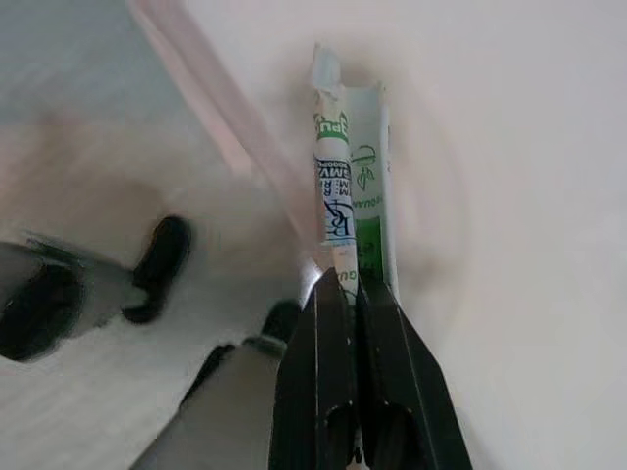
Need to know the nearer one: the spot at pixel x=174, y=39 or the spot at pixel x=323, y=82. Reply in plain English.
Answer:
The spot at pixel x=323, y=82, by the look of it.
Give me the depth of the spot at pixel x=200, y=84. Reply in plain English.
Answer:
Roughly 25.7 cm.
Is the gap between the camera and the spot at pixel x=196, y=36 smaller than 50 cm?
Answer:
Yes.
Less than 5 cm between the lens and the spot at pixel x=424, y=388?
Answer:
No.
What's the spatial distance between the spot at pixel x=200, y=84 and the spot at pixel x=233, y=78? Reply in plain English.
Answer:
My estimate is 3.0 cm.
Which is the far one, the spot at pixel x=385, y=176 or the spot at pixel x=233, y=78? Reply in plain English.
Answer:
The spot at pixel x=233, y=78 sits farther back.
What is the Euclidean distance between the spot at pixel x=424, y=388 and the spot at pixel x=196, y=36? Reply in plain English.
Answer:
Somewhere around 25.1 cm.
